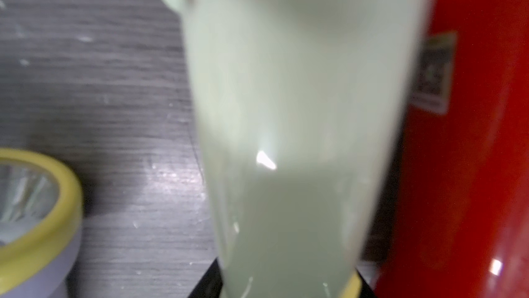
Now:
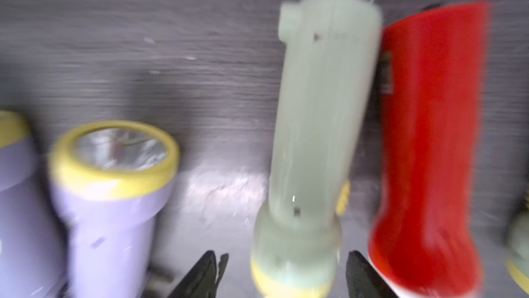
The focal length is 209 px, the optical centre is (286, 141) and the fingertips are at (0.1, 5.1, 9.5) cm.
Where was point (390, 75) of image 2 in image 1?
[447, 78]
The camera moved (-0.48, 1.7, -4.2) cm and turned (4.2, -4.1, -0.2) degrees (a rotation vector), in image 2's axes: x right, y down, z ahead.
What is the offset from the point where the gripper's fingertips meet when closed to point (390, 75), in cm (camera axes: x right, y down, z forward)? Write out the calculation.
Match in image 1: (447, 78)
Lens distortion: small
Without the rotation = (447, 78) rotated by (-4.2, 4.1, 0.2) degrees = (469, 92)
Parallax in x = 469 - 390 = 79 px
Pixels from centre = 469 - 286 = 183 px
Depth = (focal length * move right - pixels from centre * move ahead) / parallax = (209 * (-0.48) - 183 * (-4.2)) / 79 = (-100.32 - (-768.6)) / 79 = 668.28 / 79 = 8.5 cm
Right of the camera ≈ 4.2 cm
Down from the camera ≈ -2.5 cm
From the fingertips = (right, down, depth) - fingertips = (4.2, -2.5, 8.5) - (0.1, 5.1, 9.5) = (4.1, -7.6, -1.0) cm
If I closed now, would that point be between the fingertips? no
